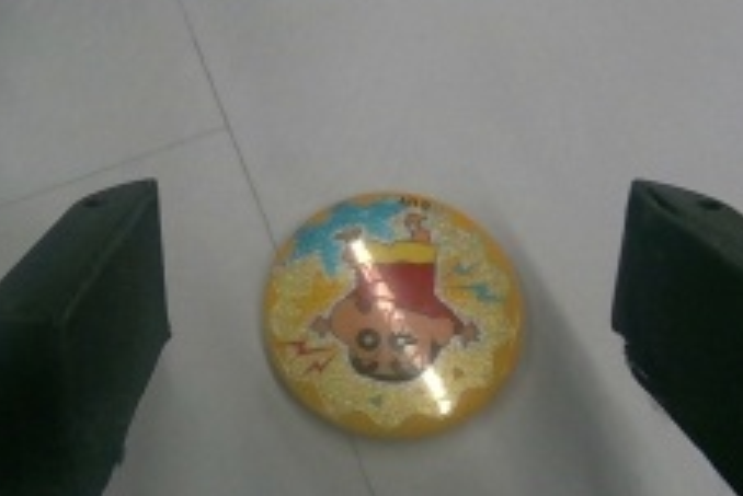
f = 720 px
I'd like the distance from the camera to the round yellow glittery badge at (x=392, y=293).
120 millimeters
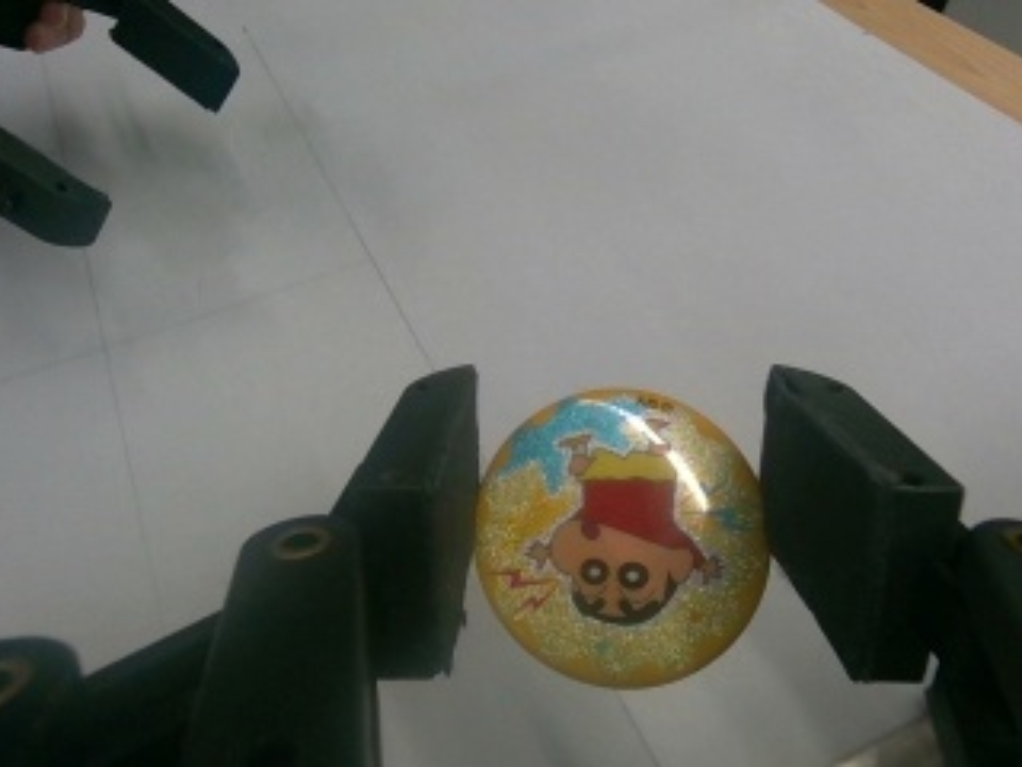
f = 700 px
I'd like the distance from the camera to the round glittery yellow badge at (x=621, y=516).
83 millimeters
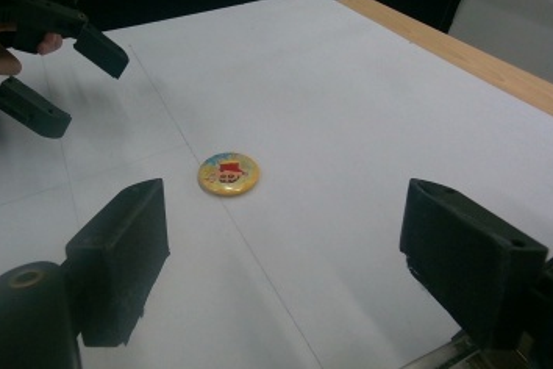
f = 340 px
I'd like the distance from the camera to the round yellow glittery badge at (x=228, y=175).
242 millimeters
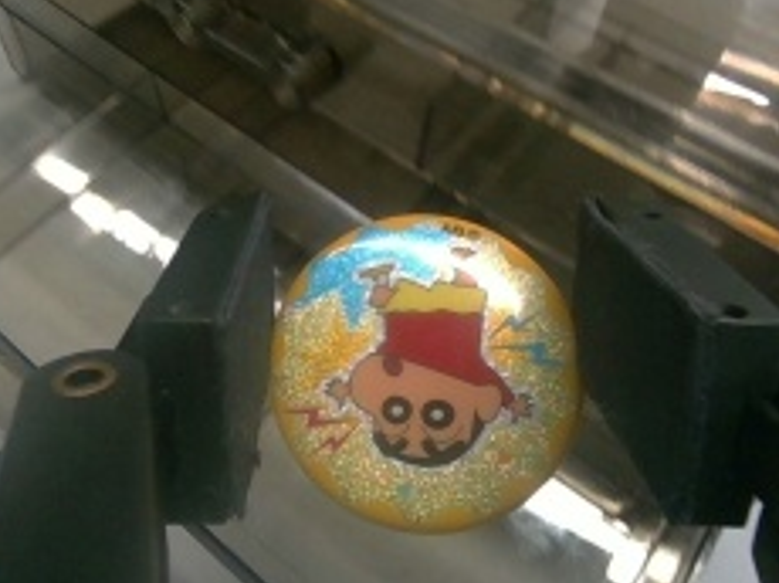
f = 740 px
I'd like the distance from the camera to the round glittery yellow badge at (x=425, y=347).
83 millimeters
